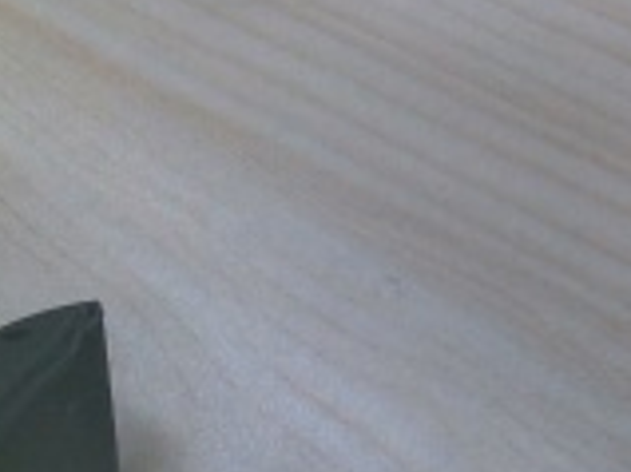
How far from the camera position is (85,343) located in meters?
0.081

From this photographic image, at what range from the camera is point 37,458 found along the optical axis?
0.236 ft

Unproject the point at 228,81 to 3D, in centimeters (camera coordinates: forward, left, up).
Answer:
(13.5, 1.3, 2.4)

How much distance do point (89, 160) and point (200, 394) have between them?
42mm

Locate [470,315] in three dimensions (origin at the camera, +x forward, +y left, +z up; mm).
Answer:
(111, -20, -10)

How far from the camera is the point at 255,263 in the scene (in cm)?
11.7

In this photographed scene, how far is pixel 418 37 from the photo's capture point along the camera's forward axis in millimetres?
138

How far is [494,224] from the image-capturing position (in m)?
0.119

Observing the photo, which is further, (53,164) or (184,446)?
(53,164)

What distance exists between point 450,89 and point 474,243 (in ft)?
0.091

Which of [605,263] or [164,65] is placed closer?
[605,263]

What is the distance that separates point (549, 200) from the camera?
120 millimetres

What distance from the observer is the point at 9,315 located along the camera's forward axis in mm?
115

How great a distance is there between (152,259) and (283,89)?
3.4 cm

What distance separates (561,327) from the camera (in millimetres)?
110

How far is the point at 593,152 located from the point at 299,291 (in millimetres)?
48

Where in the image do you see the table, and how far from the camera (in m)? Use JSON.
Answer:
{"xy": [422, 81], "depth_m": 0.133}
